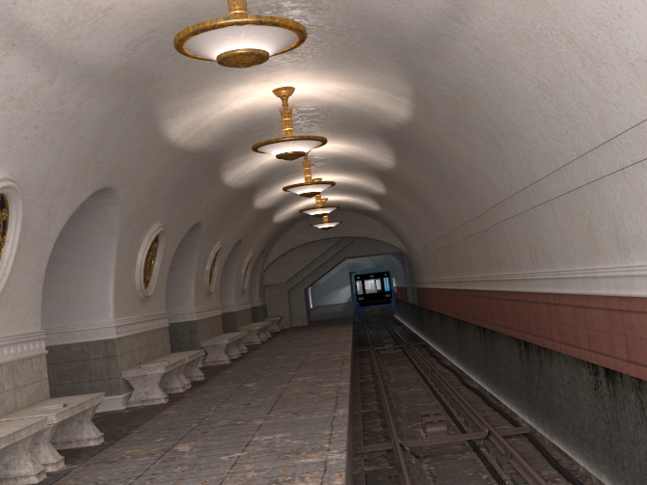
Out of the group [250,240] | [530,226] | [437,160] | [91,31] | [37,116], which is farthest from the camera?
[250,240]

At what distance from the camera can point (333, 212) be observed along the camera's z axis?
3056 centimetres

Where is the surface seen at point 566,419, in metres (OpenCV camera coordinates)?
(2.90, 2.12, 10.12)

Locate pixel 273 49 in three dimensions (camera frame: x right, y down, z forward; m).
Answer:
(-0.38, -1.46, 6.46)

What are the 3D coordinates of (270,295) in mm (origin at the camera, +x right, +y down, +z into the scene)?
(-1971, 1979, 32129)

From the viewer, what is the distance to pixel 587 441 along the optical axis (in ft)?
30.3

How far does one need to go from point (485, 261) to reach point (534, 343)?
3.27 meters

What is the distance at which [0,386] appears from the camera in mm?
8070

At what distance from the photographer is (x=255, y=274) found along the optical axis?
29870 millimetres

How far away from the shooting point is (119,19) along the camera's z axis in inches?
286

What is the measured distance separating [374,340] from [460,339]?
15483 millimetres

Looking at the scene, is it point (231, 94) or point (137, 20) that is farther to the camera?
point (231, 94)

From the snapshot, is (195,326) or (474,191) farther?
(195,326)

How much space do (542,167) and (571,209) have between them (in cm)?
60

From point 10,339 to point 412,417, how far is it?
8.60 meters

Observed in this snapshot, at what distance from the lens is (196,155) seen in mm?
12943

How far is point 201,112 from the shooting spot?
1112 centimetres

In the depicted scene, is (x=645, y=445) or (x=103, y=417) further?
(x=103, y=417)

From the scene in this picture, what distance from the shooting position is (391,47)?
8.84 meters

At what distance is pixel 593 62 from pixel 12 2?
159 inches

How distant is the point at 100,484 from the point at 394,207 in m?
16.9

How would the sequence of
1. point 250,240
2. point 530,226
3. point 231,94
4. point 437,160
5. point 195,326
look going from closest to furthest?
point 530,226 → point 231,94 → point 437,160 → point 195,326 → point 250,240

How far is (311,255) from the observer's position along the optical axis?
3142cm
